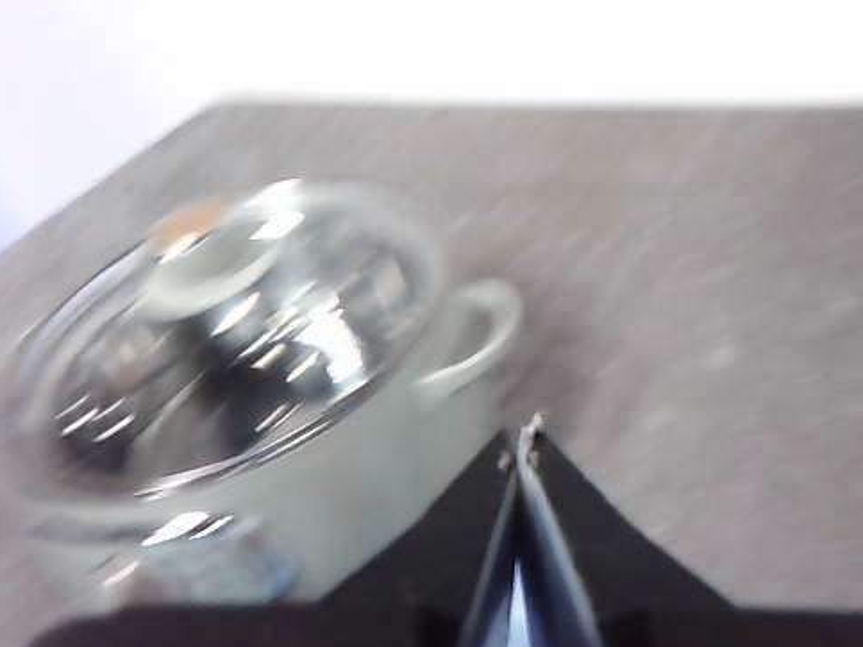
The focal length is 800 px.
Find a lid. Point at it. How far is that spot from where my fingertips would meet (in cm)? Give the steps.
Where the fingertips would meet: pixel (519, 449), depth ≈ 13.4 cm
Lid: pixel (252, 322), depth ≈ 51.6 cm
Ahead = object depth − fingertip depth = 51.6 − 13.4 = 38.2 cm
Right of the fingertips ≈ -17.1 cm
Down from the fingertips ≈ -0.8 cm
Total distance = √(ahead² + right² + down²) = √(38.2² + (-17.1)² + (-0.8)²) = 41.9 cm
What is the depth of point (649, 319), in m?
0.56
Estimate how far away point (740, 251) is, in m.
0.60
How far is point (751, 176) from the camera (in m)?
0.67
